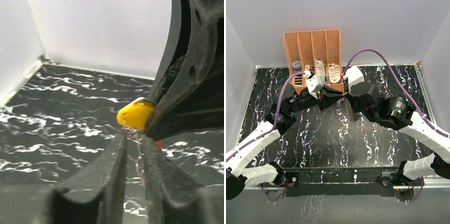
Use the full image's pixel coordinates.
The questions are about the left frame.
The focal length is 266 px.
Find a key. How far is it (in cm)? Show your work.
Position in the image: (135, 115)
Opposite edges: (123, 107), (148, 119)
Span in the image = sqrt((148 - 123)**2 + (119 - 107)**2) = 28 px
Physical span ~ 1.9 cm
Distance = focal length * physical span / span in the image = 266 * 1.9 / 28 = 18.1 cm
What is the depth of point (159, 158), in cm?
10.6
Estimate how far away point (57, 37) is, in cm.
86.3
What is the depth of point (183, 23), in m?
0.135
